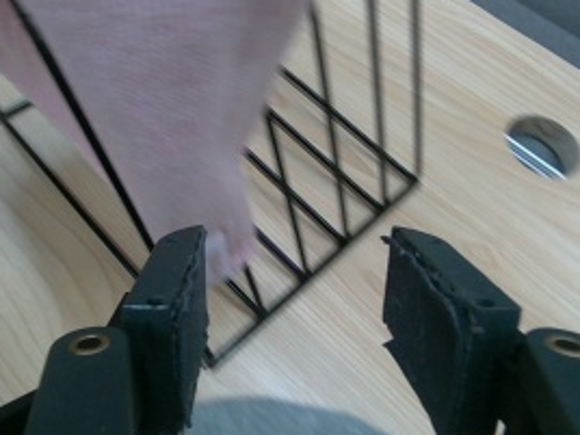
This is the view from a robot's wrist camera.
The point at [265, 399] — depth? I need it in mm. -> Depth: 210 mm.
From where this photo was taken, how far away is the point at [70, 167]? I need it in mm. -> 254 mm from the camera.
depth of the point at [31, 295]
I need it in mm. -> The point at [31, 295] sits about 218 mm away.
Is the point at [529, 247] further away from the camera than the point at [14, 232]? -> yes
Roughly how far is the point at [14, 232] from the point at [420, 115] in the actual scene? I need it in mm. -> Approximately 250 mm.
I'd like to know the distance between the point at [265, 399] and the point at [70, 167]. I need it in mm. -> Around 162 mm.
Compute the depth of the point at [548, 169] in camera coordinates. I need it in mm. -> Close to 309 mm.
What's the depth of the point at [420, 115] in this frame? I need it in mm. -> I'd say 311 mm.
